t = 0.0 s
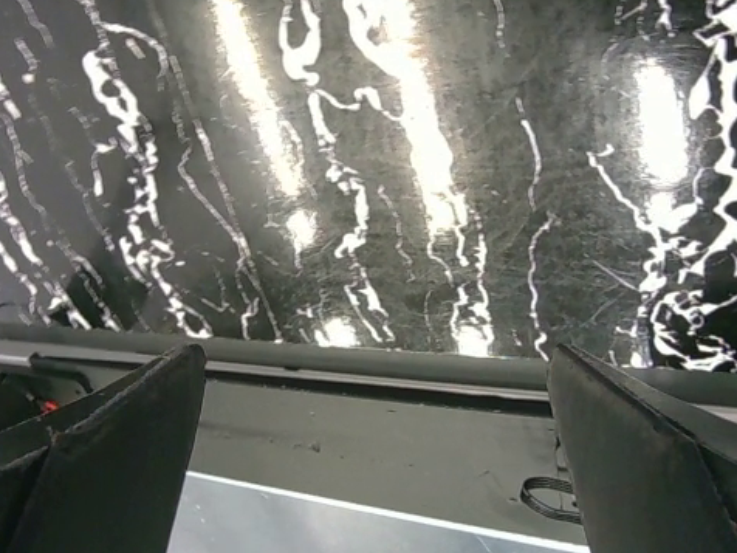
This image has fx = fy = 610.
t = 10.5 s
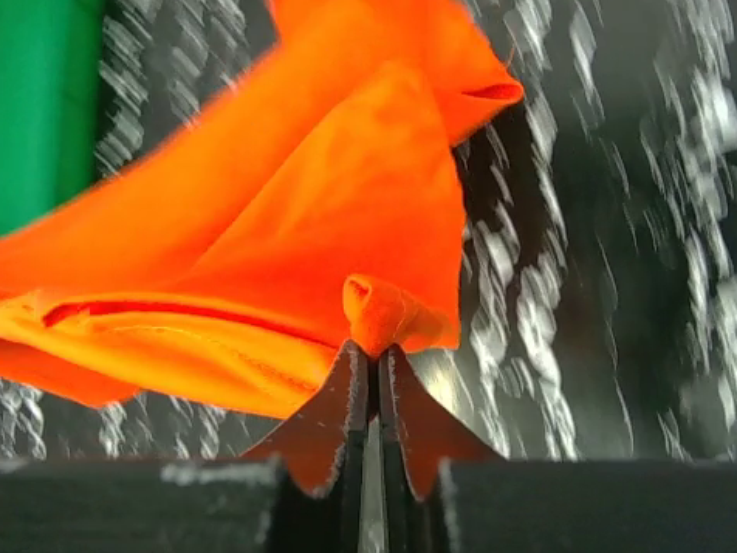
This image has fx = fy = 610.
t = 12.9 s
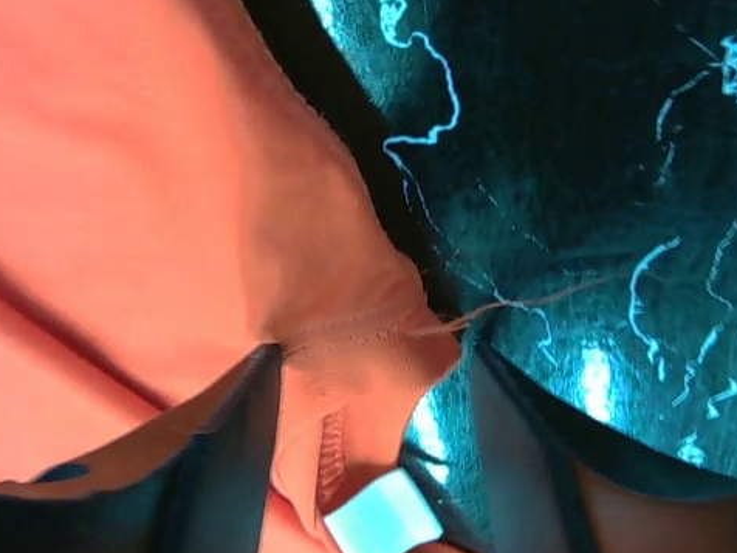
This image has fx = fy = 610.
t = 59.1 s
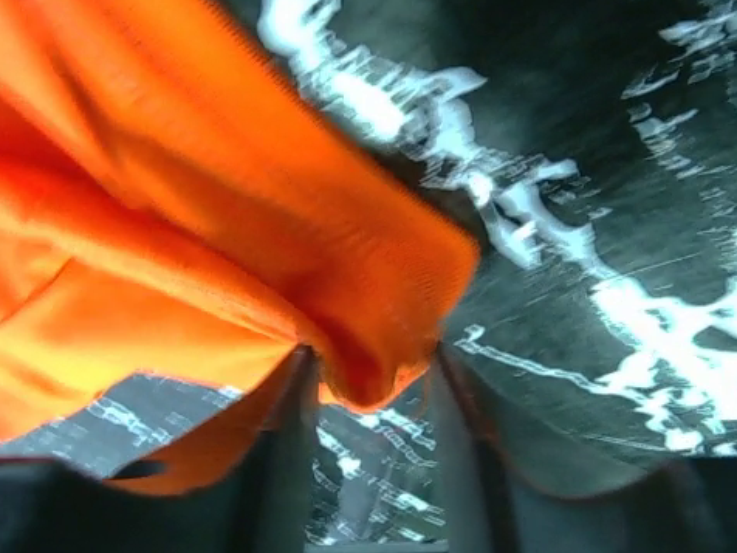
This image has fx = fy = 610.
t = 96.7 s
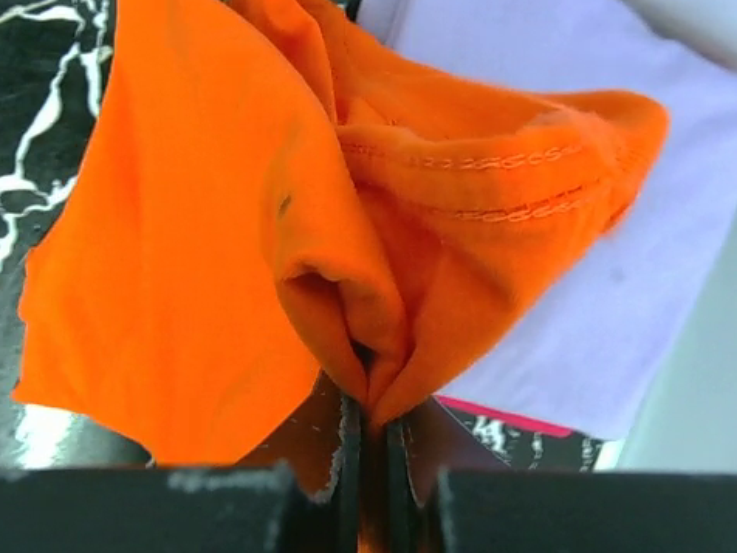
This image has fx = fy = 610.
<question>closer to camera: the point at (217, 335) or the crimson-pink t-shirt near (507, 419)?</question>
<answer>The point at (217, 335).</answer>
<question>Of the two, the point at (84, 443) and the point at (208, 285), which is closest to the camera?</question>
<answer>The point at (208, 285).</answer>
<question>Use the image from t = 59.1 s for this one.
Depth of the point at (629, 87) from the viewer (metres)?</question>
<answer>About 0.101 m.</answer>
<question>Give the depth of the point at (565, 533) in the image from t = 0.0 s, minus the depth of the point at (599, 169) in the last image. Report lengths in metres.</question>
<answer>0.307 m.</answer>
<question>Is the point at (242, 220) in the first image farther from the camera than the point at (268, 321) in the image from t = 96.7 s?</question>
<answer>Yep.</answer>
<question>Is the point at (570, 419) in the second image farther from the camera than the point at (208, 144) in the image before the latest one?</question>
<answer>Yep.</answer>
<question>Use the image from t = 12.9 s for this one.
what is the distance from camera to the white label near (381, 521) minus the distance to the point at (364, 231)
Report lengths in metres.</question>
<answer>About 0.062 m.</answer>
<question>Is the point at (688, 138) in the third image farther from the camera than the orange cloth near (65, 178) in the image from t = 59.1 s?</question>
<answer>Nope.</answer>
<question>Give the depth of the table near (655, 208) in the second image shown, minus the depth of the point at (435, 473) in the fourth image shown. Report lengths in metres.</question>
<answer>0.179 m.</answer>
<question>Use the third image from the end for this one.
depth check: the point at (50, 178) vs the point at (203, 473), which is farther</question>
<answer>The point at (50, 178).</answer>
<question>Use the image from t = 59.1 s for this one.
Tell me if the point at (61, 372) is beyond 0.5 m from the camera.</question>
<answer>Nope.</answer>
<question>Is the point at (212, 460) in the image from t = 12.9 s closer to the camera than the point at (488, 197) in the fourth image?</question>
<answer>Yep.</answer>
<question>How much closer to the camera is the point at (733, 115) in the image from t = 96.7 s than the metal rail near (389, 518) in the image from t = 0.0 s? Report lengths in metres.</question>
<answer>0.142 m.</answer>
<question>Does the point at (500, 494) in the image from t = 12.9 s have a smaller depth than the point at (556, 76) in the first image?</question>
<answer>Yep.</answer>
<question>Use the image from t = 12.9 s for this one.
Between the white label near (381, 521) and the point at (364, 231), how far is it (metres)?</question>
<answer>About 0.106 m.</answer>
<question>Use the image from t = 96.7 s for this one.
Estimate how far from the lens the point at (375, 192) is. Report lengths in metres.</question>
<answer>About 0.115 m.</answer>
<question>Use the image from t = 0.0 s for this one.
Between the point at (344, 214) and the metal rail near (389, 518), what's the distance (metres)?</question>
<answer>About 0.273 m.</answer>
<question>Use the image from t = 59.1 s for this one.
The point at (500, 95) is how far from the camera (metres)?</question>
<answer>About 0.111 m.</answer>
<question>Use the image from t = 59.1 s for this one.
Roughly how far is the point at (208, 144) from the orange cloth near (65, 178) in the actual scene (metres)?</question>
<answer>About 0.045 m.</answer>
